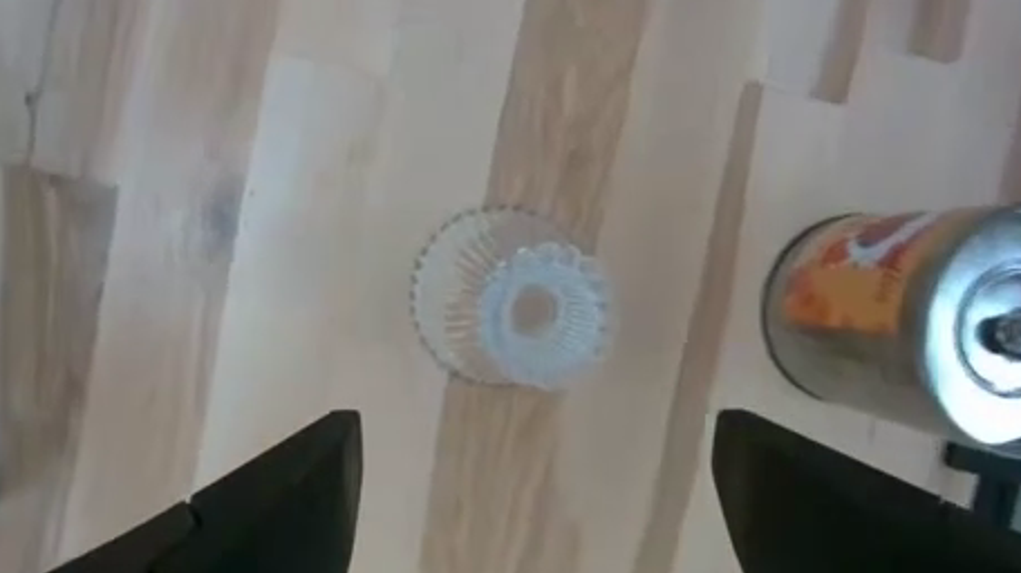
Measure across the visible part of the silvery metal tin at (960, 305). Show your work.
True span ≈ 7.4 cm
Edges: (954, 210), (970, 442)
Apparent span = sqrt((970 - 954)^2 + (442 - 210)^2) = 233 px
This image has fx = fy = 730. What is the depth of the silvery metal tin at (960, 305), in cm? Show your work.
Distance = focal length * true span / apparent span = 730 * 7.4 / 233 = 23.2 cm
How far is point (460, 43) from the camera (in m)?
0.288
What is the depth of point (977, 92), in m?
0.314
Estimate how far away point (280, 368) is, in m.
0.280
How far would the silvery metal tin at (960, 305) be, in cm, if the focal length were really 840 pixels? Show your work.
Distance = focal length * true span / apparent span = 840 * 7.4 / 233 = 26.7 cm
